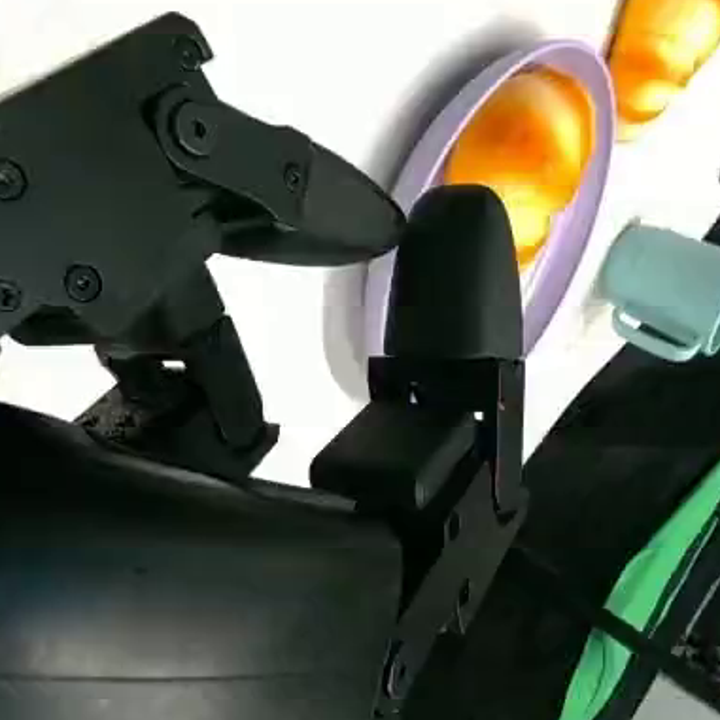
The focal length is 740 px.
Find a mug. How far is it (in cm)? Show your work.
Location: (677, 288)
Edges: (650, 351), (689, 236)
Span in pixels = sqrt((689 - 650)^2 + (351 - 236)^2) = 121 px
Real span: about 9.1 cm
Depth = focal length * real span / span in pixels = 740 * 9.1 / 121 = 55.7 cm
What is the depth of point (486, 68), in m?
0.297
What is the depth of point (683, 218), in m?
0.676
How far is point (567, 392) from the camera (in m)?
0.628
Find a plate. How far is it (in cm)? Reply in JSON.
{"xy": [547, 55], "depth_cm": 31.7}
